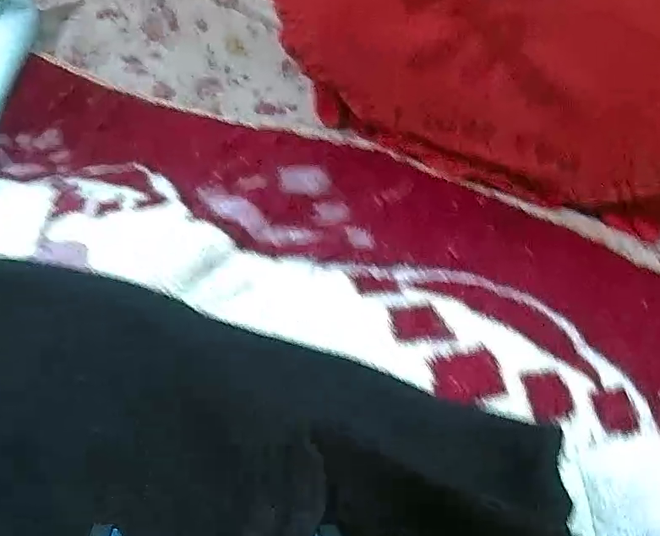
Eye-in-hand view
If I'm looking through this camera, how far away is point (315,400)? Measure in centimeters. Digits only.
15.5

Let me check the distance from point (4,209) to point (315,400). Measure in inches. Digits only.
11.4

